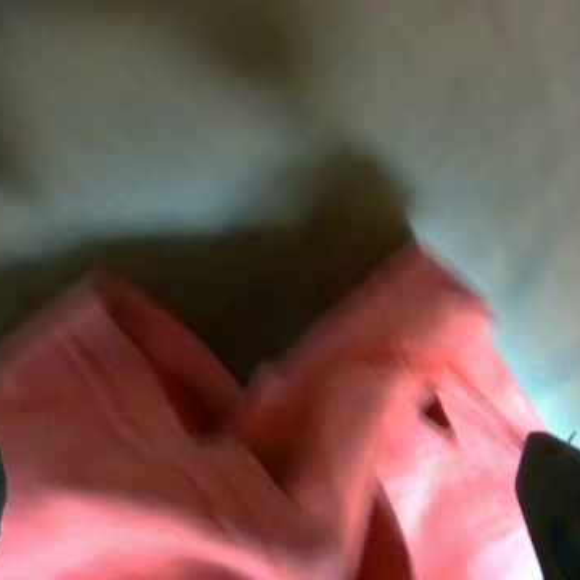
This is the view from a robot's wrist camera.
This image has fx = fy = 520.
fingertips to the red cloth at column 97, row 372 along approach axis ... 1.9 inches
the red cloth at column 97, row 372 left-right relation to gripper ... left
